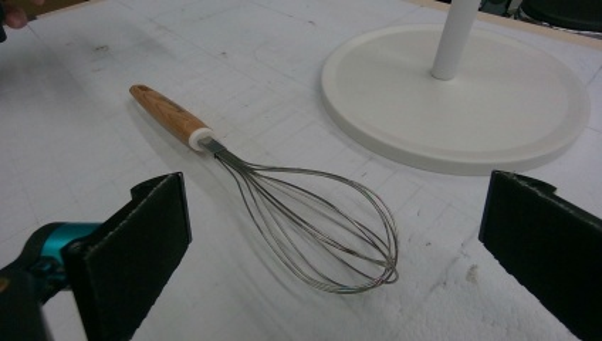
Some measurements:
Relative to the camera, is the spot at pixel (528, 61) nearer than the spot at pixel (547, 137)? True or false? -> False
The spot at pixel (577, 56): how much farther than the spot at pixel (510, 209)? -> 20.3 centimeters
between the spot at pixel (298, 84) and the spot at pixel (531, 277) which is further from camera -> The spot at pixel (298, 84)
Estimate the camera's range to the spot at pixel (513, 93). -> 23.8 centimeters
